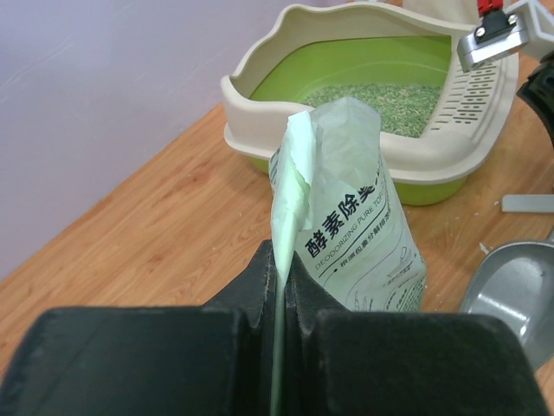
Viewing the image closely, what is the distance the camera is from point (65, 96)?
55.0 cm

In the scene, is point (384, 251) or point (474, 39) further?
point (474, 39)

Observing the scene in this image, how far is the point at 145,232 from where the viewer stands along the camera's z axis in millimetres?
560

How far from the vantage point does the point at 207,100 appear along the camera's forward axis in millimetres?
718

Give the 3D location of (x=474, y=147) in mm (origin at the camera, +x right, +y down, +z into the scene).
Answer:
(194, -64, 338)

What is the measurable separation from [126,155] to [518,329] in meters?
0.66

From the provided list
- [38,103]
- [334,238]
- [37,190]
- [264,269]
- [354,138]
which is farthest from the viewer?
[37,190]

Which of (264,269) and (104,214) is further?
(104,214)

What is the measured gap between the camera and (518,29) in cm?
23.1

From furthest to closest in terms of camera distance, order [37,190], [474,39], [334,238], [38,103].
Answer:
[37,190], [38,103], [474,39], [334,238]

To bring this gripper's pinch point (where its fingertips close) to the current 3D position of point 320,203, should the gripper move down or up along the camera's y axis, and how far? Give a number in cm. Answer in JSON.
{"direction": "up", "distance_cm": 2.2}

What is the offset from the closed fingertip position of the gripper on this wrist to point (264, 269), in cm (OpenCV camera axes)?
(-0.5, 0.0, -3.9)

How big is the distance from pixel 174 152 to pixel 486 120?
54.1 centimetres

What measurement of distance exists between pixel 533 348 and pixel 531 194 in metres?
0.19

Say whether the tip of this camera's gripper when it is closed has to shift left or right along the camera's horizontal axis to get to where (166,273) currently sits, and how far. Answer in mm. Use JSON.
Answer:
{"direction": "left", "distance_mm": 168}

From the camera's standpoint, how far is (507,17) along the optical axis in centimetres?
23.1

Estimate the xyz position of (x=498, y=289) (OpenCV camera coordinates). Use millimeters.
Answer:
(188, 68, 291)

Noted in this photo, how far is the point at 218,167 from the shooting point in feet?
1.97

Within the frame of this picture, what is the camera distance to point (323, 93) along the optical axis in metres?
0.61

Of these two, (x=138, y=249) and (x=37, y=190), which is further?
(x=37, y=190)

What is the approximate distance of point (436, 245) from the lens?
15.07 inches

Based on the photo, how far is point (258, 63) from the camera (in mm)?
520

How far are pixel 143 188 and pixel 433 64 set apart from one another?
1.777 feet

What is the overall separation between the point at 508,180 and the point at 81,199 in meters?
0.70

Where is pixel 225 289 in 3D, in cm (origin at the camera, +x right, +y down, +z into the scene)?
(-1.6, 2.2, 9.3)

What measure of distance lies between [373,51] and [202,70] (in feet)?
1.11

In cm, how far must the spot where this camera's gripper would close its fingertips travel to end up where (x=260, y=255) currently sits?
2.3
